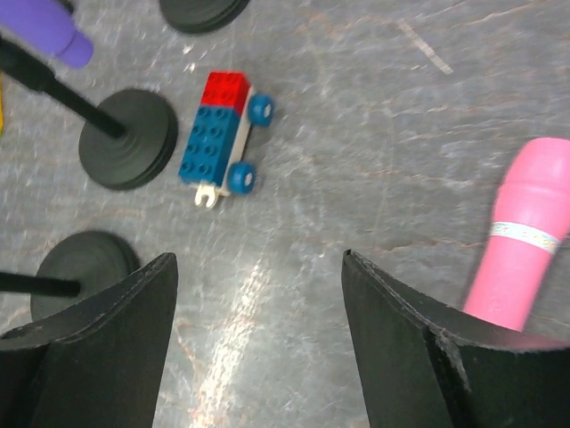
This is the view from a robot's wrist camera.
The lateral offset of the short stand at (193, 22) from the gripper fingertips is 2.7 in to the left.
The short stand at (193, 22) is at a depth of 15.3 in.
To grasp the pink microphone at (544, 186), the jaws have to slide right.
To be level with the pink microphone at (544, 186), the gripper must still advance 3.1 in.
